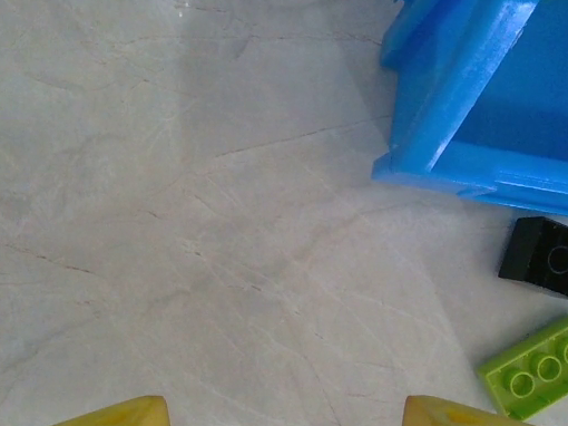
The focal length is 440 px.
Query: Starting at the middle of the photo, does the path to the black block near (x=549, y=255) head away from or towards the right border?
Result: Towards
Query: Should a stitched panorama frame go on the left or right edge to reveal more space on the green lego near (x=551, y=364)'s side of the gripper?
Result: Right
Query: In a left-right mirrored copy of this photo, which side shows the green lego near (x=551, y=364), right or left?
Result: Left
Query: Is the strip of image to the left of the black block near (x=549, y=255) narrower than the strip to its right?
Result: No
